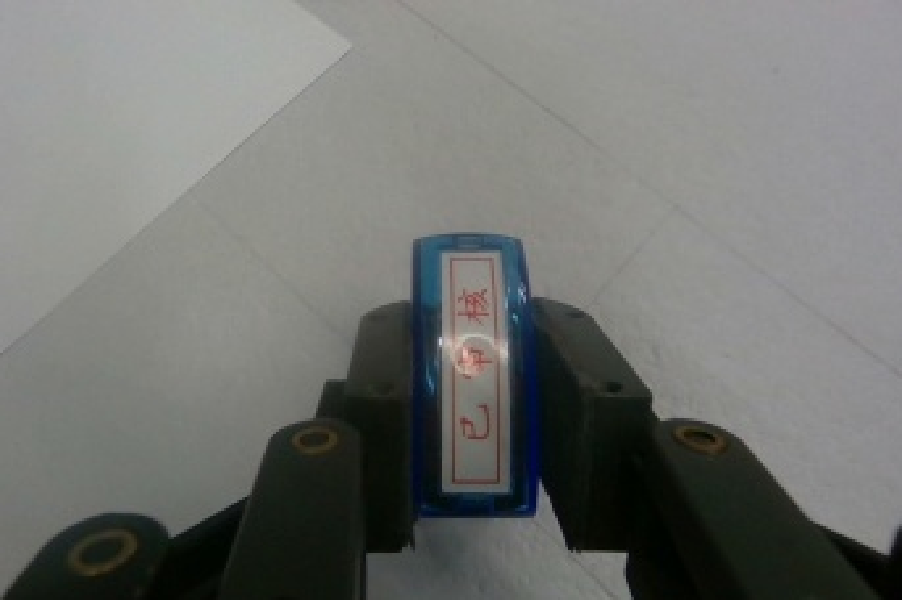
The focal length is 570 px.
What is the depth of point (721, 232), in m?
0.159
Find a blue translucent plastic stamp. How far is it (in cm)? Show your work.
Pixel: (472, 319)
Endpoints: (475, 235), (475, 514)
Span in pixels = 514 - 235 = 279 px
Actual span ≈ 4.5 cm
Depth = focal length * actual span / span in pixels = 570 * 4.5 / 279 = 9.2 cm
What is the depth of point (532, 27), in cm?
18.1
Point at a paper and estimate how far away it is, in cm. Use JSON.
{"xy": [53, 114], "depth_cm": 17.2}
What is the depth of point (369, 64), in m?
0.177
